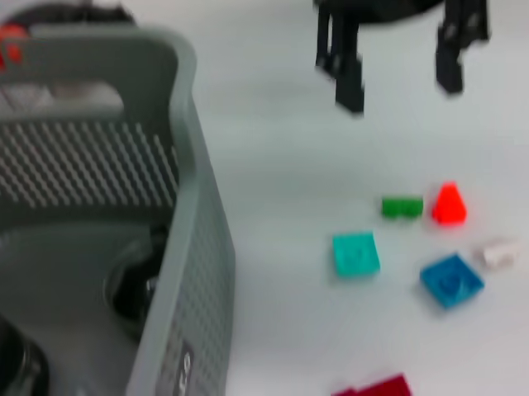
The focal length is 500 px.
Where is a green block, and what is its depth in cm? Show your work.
Pixel: (395, 206)
Edges: (382, 207), (423, 207)
Size in pixels = 423 − 382 = 41 px
Physical size ≈ 3.2 cm
Depth = focal length × physical size ÷ size in pixels = 500 × 3.2 ÷ 41 = 39.0 cm
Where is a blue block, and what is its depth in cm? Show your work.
Pixel: (449, 280)
Edges: (437, 263), (466, 298)
Size in pixels = √((466 − 437)² + (298 − 263)²) = 45 px
Physical size ≈ 3.1 cm
Depth = focal length × physical size ÷ size in pixels = 500 × 3.1 ÷ 45 = 34.4 cm
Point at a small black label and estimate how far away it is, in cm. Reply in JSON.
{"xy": [186, 374], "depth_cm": 25.1}
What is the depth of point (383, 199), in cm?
41.0
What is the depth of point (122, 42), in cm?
29.4
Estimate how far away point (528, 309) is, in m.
0.349
